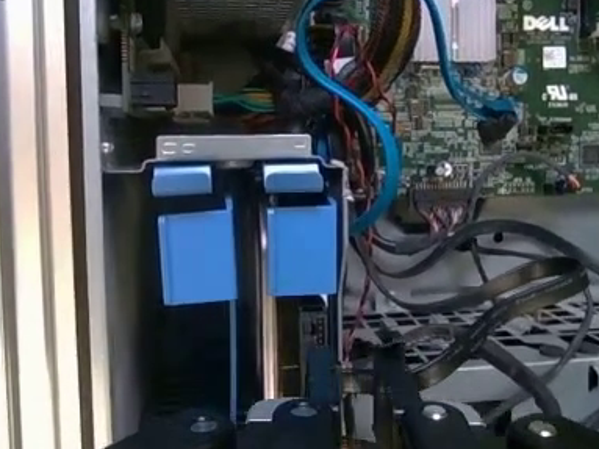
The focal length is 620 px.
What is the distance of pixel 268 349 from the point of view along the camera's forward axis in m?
0.192

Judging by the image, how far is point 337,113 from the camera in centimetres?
24.1

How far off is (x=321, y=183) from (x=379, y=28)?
0.105m

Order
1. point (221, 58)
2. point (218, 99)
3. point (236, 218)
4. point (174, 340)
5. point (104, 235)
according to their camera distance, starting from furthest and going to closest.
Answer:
point (174, 340), point (221, 58), point (218, 99), point (236, 218), point (104, 235)

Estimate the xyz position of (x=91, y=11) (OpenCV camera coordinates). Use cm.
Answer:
(-5.3, -5.4, 15.5)

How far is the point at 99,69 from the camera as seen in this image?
0.575 ft

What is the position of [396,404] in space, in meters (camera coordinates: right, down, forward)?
(0.018, 0.032, 0.114)

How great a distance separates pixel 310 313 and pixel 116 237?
61mm

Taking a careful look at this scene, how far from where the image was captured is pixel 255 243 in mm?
191

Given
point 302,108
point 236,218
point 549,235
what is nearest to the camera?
point 236,218

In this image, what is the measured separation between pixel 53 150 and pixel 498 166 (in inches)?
9.22

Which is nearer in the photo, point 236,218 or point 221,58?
point 236,218

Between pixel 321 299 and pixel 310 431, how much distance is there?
9.0 centimetres

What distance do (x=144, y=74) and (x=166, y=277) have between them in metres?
0.063

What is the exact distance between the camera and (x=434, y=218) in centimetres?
32.2

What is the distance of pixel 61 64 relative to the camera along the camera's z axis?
1.034ft

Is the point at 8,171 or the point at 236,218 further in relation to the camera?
the point at 8,171

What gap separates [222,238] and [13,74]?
201 millimetres

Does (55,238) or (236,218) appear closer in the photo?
(236,218)

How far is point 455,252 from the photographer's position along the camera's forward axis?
0.342 metres

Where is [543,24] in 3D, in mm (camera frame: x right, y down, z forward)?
(130, -107, 322)

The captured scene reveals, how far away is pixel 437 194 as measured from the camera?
32.4 cm

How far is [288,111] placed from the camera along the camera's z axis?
25.6cm
